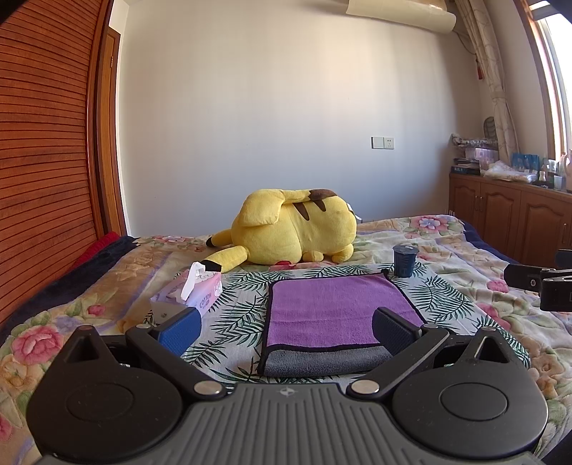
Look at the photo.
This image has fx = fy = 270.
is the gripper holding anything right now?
no, it's empty.
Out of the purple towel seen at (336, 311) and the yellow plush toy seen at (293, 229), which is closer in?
The purple towel.
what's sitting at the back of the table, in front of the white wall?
it's a big yellow plush toy lying on its front.
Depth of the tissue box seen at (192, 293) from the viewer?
46 cm.
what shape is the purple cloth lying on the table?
it's roughly rectangular.
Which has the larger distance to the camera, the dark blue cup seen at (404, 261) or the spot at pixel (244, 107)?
The spot at pixel (244, 107).
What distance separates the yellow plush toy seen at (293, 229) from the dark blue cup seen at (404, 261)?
33 cm.
